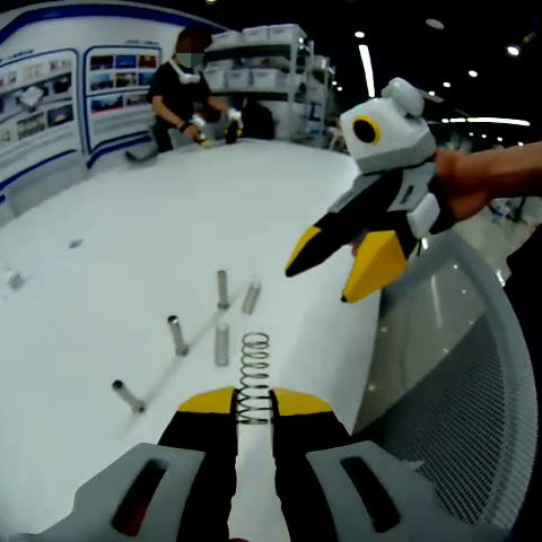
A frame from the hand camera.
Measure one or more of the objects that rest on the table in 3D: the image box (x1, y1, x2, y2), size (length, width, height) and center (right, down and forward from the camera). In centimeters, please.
metal bolt: [112, 379, 146, 413]; [1.3, 1.1, 5.9]; [-12.5, 11.9, 17.1] cm
metal bolt: [167, 315, 189, 356]; [1.2, 1.2, 5.8]; [-9.7, 7.2, 23.5] cm
metal bolt: [217, 270, 229, 309]; [1.3, 0.7, 5.6]; [-6.0, 2.8, 29.8] cm

